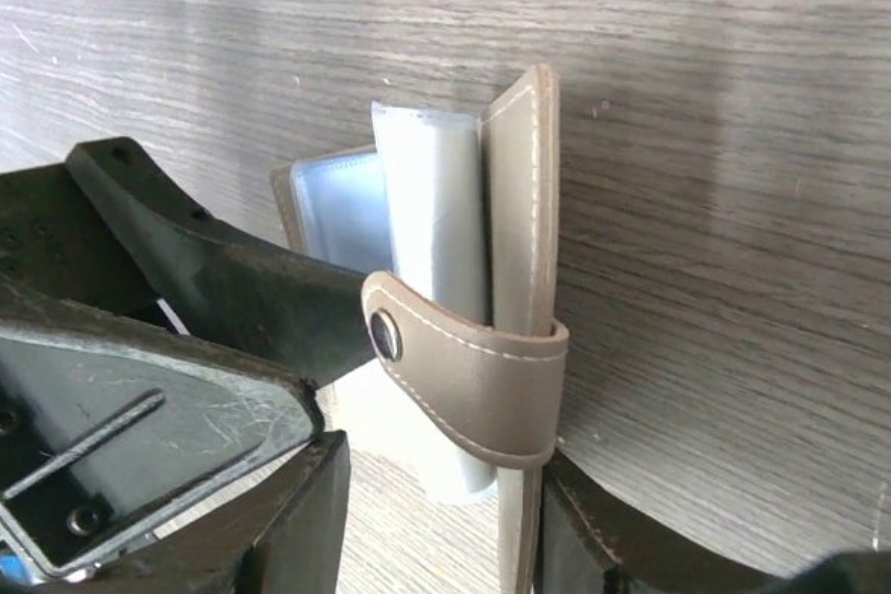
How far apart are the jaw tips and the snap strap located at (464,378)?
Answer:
4.3 cm
